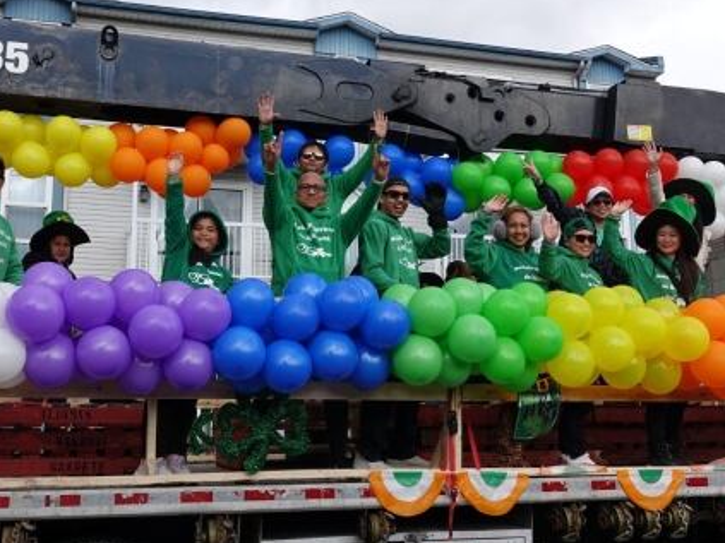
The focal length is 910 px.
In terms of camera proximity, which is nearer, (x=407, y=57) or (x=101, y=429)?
(x=101, y=429)

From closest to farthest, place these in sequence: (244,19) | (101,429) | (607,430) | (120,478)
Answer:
(120,478) → (101,429) → (607,430) → (244,19)

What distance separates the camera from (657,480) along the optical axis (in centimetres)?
512

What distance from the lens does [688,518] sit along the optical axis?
207 inches

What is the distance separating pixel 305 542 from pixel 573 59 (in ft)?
48.8

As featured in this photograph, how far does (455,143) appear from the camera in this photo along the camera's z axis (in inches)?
218

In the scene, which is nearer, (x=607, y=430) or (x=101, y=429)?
(x=101, y=429)

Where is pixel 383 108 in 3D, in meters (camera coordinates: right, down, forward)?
(0.12, -0.95, 5.26)

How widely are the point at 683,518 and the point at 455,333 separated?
189 cm

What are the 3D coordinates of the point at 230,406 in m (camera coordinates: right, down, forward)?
(-0.66, 0.68, 4.58)

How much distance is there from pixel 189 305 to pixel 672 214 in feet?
10.7

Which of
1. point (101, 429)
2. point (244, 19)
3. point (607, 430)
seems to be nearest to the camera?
point (101, 429)

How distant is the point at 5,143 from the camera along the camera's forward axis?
4.73 m

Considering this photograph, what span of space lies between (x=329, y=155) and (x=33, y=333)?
6.94ft

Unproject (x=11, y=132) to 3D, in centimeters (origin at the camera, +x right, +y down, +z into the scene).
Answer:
(-182, -72, 469)

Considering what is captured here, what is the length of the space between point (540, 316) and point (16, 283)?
111 inches

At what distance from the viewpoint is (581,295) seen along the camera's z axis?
5330 millimetres

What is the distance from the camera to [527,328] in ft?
15.2

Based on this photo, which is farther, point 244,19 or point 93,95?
point 244,19

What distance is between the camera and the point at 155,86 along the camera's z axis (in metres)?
4.85

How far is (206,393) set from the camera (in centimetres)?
450

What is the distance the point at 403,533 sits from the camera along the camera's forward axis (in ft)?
15.6

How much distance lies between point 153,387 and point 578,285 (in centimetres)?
265
